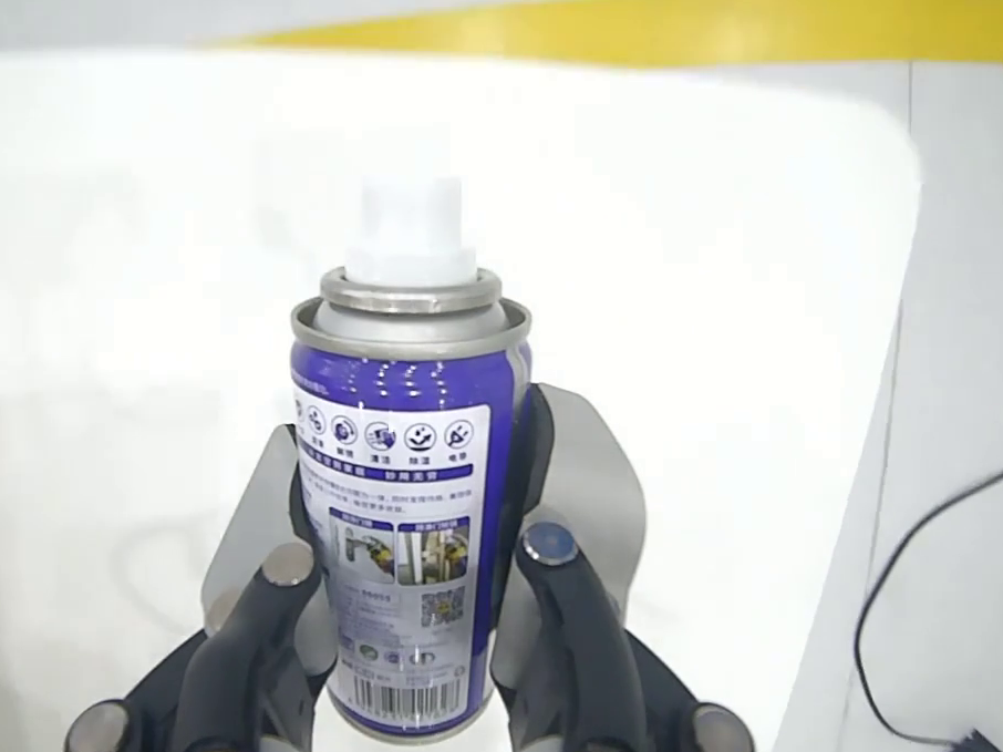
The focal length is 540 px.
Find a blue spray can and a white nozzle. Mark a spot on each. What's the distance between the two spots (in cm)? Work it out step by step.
Blue spray can: pixel (409, 350), depth ~ 8.3 cm
White nozzle: pixel (409, 245), depth ~ 8.5 cm
Difference across the image ~ 1.7 cm
Depth difference = 8.5 - 8.3 = 0.2 cm
Distance = sqrt(difference across the image**2 + depth difference**2) = sqrt(1.7**2 + 0.2**2) = 1.7 cm
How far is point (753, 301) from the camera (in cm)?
17.8
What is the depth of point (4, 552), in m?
0.218
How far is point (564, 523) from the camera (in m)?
0.088
